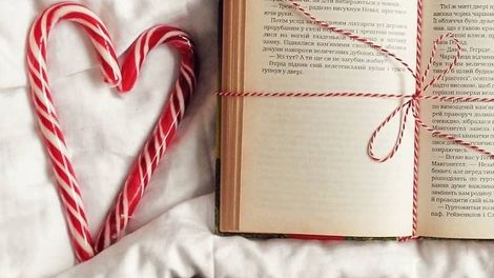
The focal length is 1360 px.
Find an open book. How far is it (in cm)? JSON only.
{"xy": [426, 169], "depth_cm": 94.5}
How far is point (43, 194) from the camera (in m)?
0.950
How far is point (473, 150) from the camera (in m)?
0.942
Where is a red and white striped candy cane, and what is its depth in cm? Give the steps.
Pixel: (122, 83)
Edge pixels: (93, 12), (97, 252)
Span in the image = sqrt((97 - 93)**2 + (252 - 12)**2) = 240 px
Actual span ~ 16.7 cm
Distance = focal length * actual span / span in the image = 1360 * 16.7 / 240 = 94.6 cm
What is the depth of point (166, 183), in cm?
96.6
